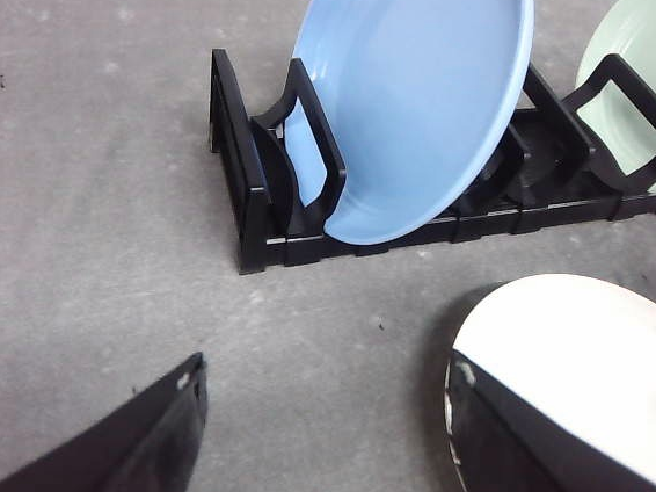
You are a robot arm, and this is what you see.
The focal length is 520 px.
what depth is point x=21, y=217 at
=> It's about 32.9 cm away.
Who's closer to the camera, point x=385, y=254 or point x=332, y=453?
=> Point x=332, y=453 is in front.
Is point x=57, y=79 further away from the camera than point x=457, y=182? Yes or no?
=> yes
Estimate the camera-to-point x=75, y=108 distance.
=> The camera is 39.3 cm from point x=75, y=108.
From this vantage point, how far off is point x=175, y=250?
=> Somewhere near 33.8 cm.
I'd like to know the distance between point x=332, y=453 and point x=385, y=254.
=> Straight line: 14.1 cm.
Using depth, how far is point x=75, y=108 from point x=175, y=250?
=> About 14.8 cm, straight-line.
